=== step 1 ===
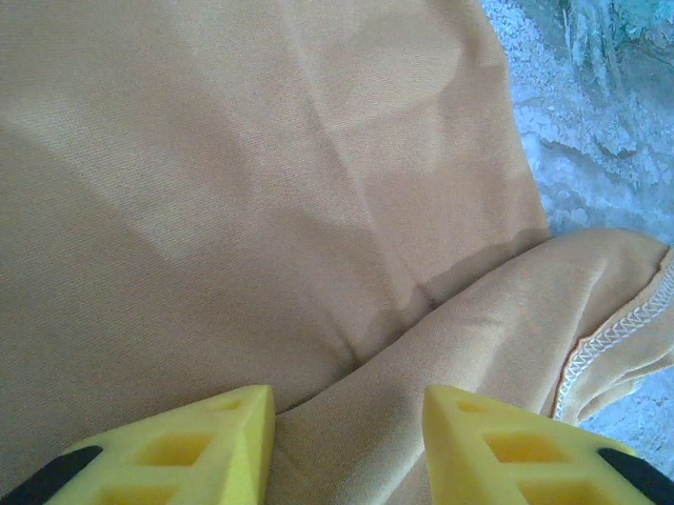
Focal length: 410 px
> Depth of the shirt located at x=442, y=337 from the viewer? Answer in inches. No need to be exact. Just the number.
4
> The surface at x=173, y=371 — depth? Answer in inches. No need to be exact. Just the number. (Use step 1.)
3
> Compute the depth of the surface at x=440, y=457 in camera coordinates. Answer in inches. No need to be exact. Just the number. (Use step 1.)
3
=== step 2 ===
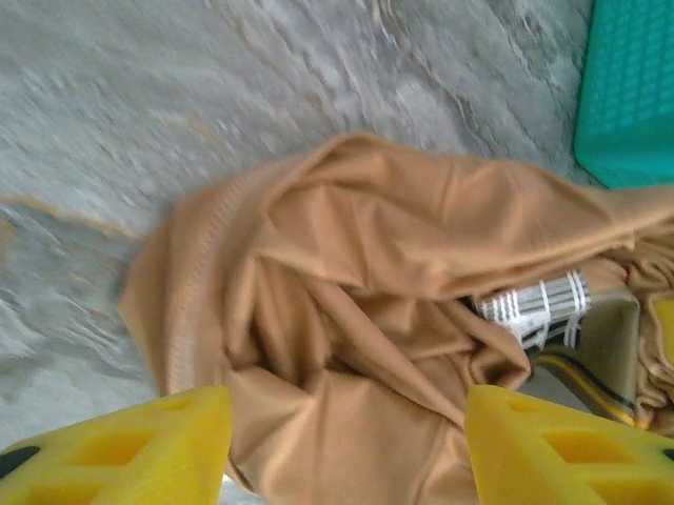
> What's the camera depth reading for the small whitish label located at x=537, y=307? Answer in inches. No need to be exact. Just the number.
7
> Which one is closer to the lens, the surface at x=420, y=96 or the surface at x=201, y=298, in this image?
surface at x=201, y=298
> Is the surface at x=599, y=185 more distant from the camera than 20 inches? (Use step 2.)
No.
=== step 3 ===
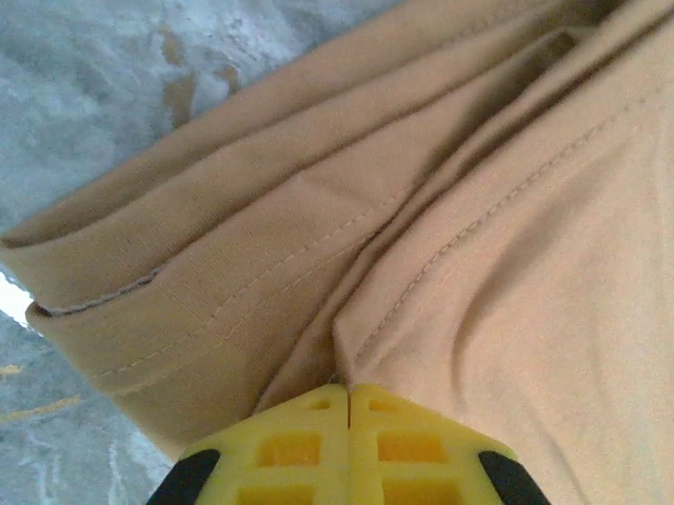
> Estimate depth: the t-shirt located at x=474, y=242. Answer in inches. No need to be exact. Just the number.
4
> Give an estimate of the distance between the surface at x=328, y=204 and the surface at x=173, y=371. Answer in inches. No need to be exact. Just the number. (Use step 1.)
2
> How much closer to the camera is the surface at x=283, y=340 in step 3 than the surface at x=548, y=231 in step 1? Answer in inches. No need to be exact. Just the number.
3
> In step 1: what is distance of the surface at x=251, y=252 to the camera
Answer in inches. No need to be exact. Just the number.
4
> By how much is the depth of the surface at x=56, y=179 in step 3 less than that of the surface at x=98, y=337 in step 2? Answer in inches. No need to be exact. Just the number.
3
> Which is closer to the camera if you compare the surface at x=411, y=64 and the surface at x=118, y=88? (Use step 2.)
surface at x=118, y=88
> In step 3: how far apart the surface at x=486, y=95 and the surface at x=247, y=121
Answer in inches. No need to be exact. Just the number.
2
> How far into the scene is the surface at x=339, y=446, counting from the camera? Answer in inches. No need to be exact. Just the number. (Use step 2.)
7
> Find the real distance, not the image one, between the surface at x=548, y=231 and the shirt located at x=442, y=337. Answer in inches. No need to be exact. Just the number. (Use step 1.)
3
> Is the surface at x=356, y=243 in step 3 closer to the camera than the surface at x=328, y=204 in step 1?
Yes.
